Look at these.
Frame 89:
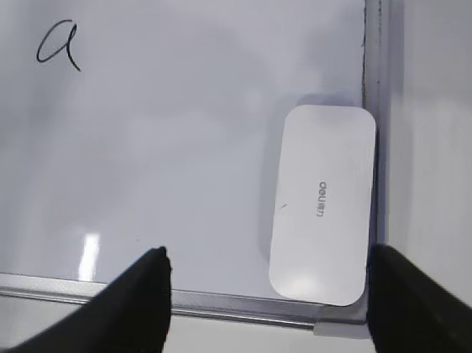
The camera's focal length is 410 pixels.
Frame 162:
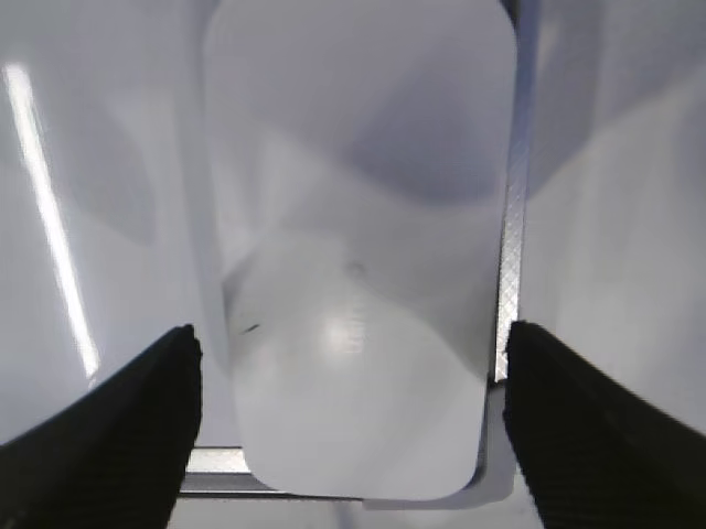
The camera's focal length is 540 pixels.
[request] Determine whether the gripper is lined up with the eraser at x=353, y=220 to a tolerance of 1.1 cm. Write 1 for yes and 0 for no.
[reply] 0
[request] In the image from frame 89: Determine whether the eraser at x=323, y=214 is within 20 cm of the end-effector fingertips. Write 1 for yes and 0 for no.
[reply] 1
